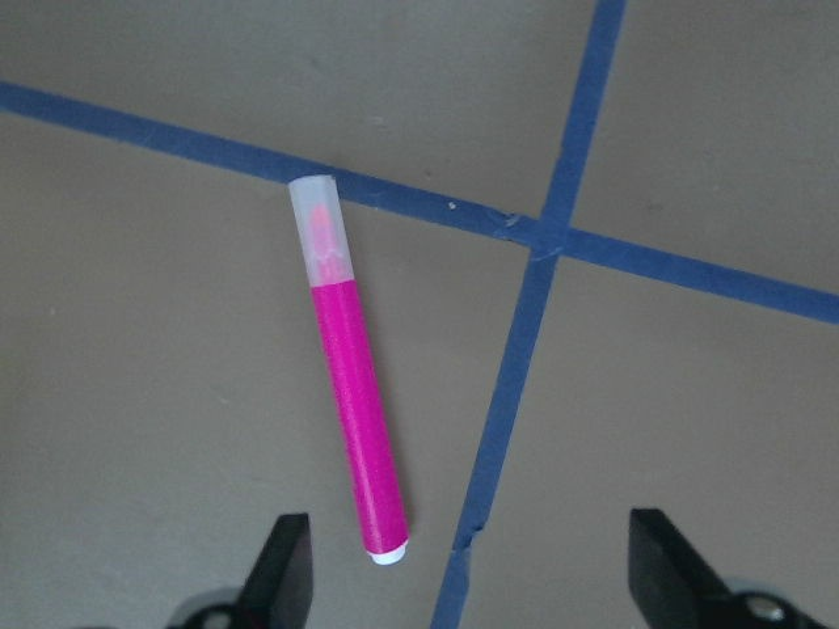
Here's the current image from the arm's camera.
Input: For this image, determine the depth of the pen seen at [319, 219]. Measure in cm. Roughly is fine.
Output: 20 centimeters.
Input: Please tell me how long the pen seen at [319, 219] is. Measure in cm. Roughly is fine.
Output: 13 centimeters.
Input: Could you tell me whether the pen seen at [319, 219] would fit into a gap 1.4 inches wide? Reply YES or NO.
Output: YES.
